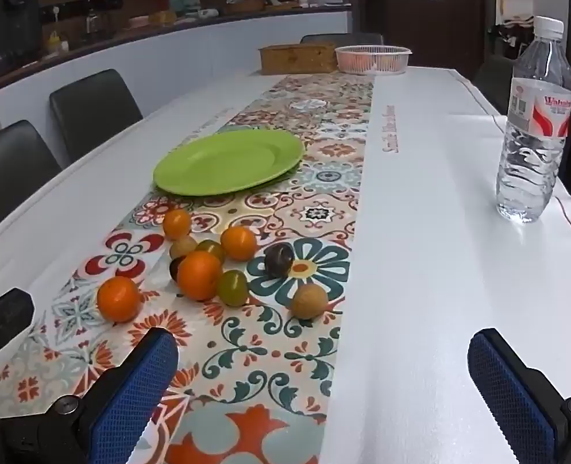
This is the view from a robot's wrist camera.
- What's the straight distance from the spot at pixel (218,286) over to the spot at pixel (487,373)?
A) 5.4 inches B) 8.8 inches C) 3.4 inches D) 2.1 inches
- B
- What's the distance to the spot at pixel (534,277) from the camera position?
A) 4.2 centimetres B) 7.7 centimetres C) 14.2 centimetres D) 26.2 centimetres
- D
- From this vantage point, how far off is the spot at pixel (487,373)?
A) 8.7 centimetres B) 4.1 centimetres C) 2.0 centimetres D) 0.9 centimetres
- A
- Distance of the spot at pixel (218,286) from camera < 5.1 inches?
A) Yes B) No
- B
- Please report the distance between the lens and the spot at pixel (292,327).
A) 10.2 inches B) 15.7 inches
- A
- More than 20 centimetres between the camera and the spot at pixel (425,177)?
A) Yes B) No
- A
